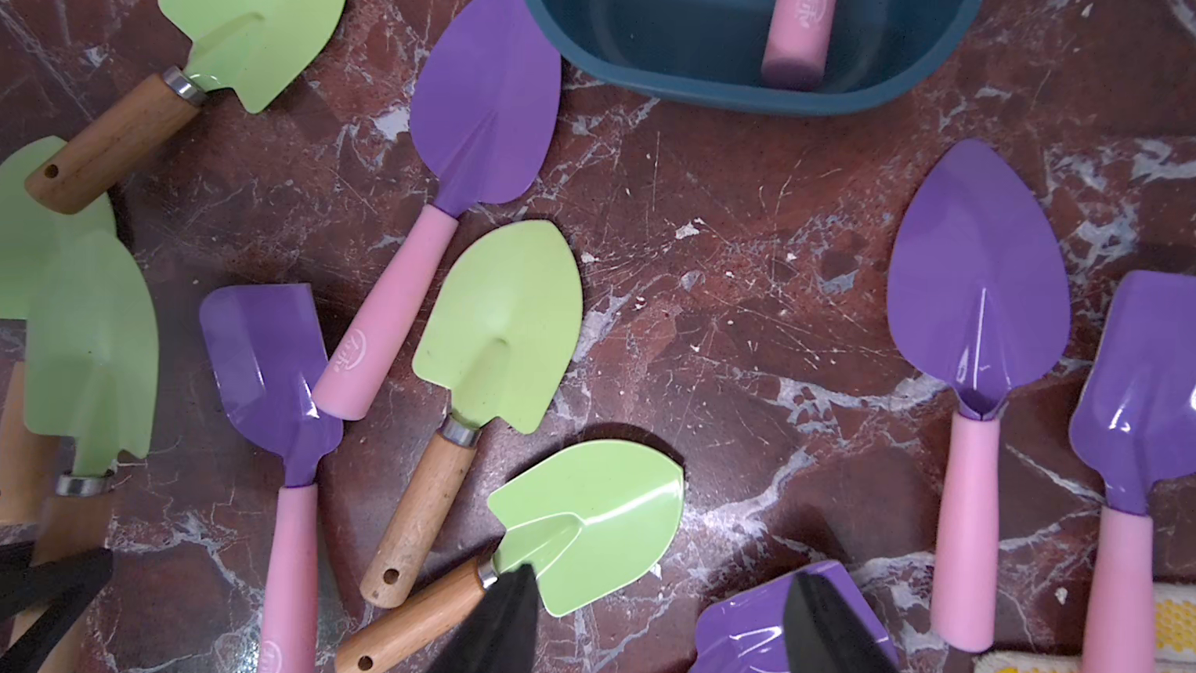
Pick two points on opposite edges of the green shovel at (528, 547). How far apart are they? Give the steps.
Physical size ≈ 17.4 cm
Endpoints: (369, 623), (682, 476)
Apparent size = √((682 - 369)² + (623 - 476)²) = 346 px
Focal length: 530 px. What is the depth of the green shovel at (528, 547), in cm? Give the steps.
Depth = focal length × physical size / apparent size = 530 × 17.4 / 346 = 26.7 cm
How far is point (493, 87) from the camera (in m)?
0.25
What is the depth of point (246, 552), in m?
0.30
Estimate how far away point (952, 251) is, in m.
0.23
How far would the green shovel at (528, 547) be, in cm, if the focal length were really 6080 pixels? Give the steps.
Depth = focal length × physical size / apparent size = 6080 × 17.4 / 346 = 305.8 cm
